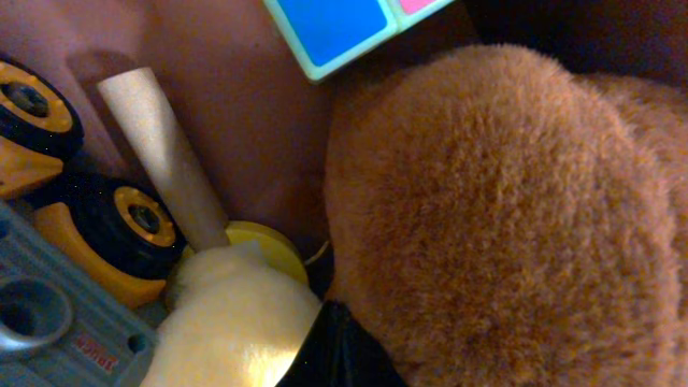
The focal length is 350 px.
Question: Can you tell how far the point at (x=607, y=24) is from the camera? (Unit: meters)
Answer: 0.073

Question: distance camera the point at (x=484, y=56)
(Unit: meters)
Answer: 0.065

Question: Along the viewing direction, how far away is the point at (x=271, y=52)? (Unit: meters)
Answer: 0.116

